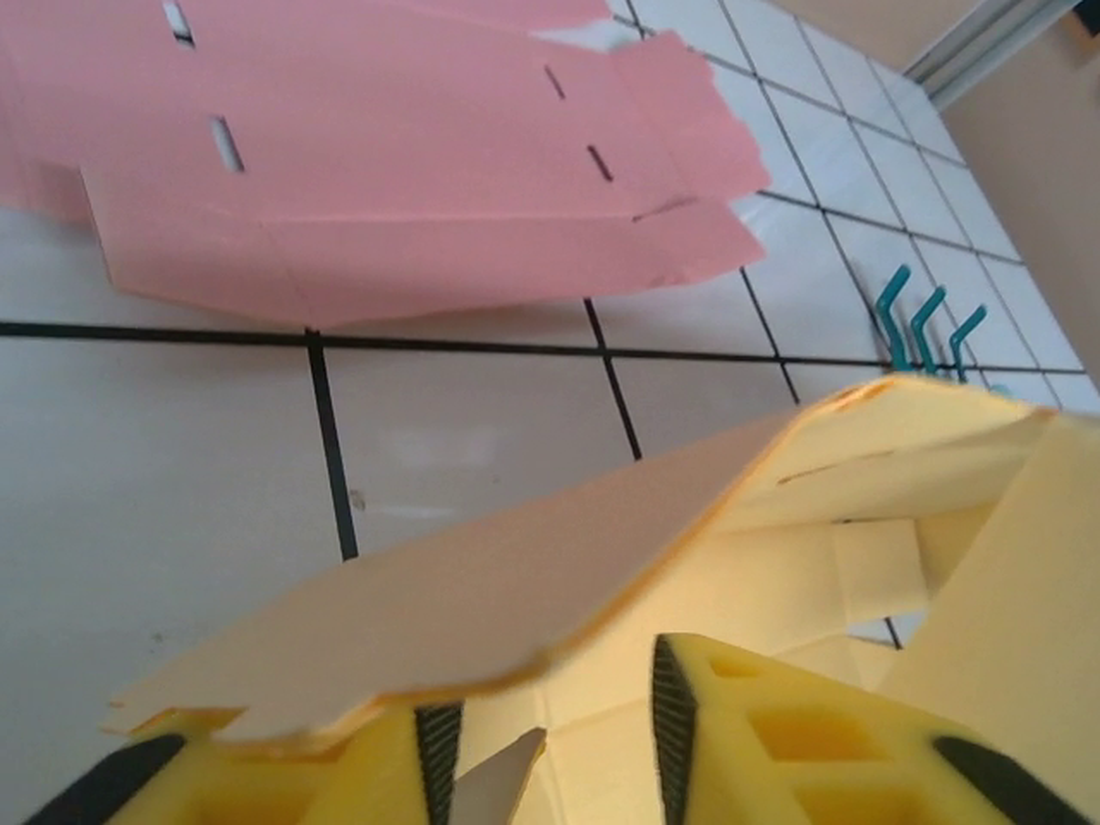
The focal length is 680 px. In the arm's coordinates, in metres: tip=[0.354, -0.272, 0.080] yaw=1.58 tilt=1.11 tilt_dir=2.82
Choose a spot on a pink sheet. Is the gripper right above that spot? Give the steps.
Pink sheet: at (430, 155)
Going straight down, the gripper lands at: (371, 722)
Offset right in the image ≈ -0.007 m (as if seen from straight overhead; perspective puts the point's pixel right of the landing spot)
Offset up in the image ≈ 0.174 m
Image right, in the arm's axes = (cos(yaw), sin(yaw)) = (cos(1.58), sin(1.58)) = (-0.009, 1.000)
Image up, in the arm's axes = (-sin(yaw), cos(yaw)) = (-1.000, -0.009)
Move = offset right × image right + offset up × image up = -0.007 × (-0.009, 1.000) + 0.174 × (-1.000, -0.009) = (-0.174, -0.009) m
New position = tip + move = (0.354, -0.272) + (-0.174, -0.009) = (0.180, -0.281) m
Length of the move = √((-0.174)² + (-0.009)²) = 0.174 m
Lined up (within 0.02 m)? 0.174 ≥ 0.02, so no
